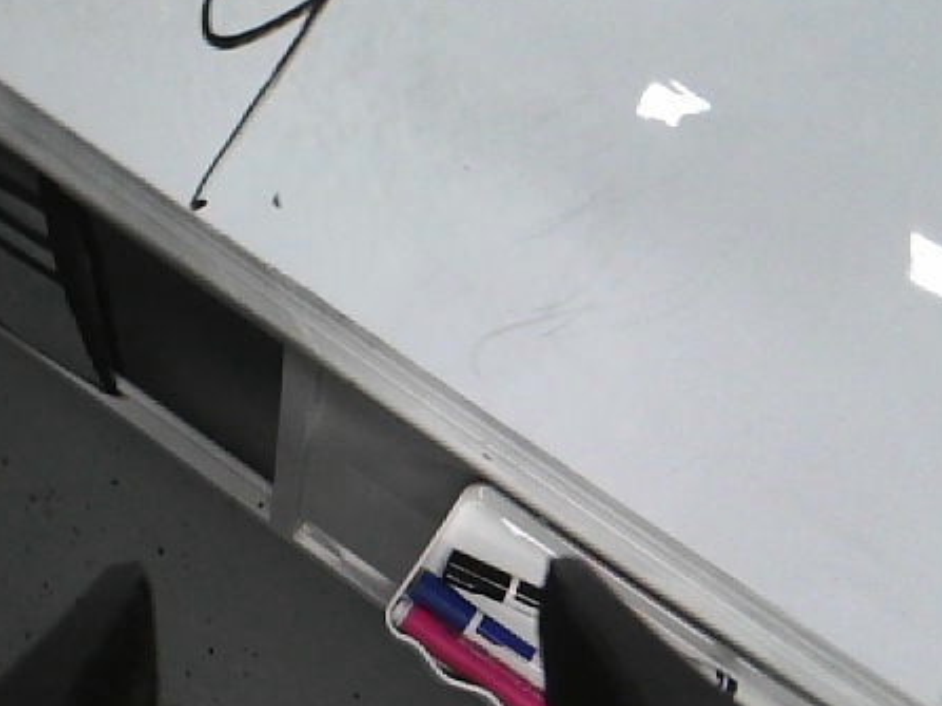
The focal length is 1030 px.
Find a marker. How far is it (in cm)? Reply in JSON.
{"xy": [426, 586], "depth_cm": 48.6}
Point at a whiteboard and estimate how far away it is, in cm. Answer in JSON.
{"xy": [694, 306], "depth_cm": 32.2}
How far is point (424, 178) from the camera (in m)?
0.34
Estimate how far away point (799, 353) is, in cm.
31.5
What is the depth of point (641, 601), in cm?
47.6
